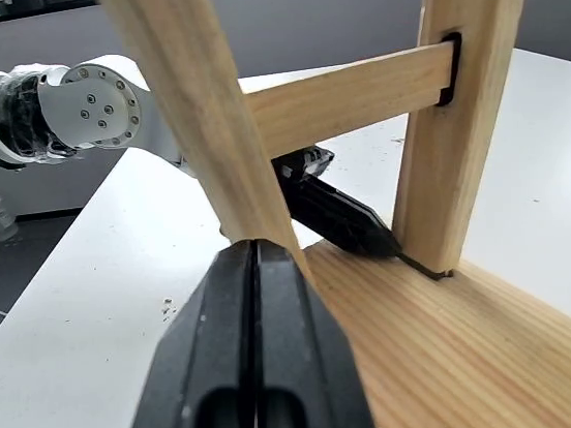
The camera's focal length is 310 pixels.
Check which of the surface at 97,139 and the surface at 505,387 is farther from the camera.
The surface at 97,139.

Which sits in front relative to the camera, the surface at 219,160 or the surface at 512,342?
The surface at 219,160.

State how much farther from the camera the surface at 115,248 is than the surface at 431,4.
4.8 inches.

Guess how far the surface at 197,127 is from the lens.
3.6 inches.

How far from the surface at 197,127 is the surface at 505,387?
6.6 inches.

